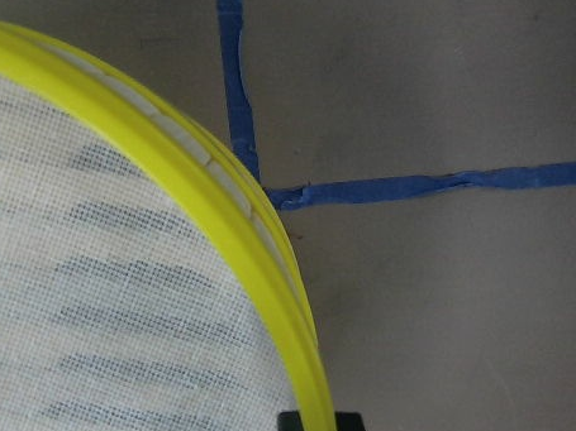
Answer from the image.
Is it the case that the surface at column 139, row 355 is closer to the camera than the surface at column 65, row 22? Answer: Yes
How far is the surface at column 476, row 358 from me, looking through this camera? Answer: 26.9 cm
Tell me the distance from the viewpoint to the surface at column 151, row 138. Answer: 11.9 cm
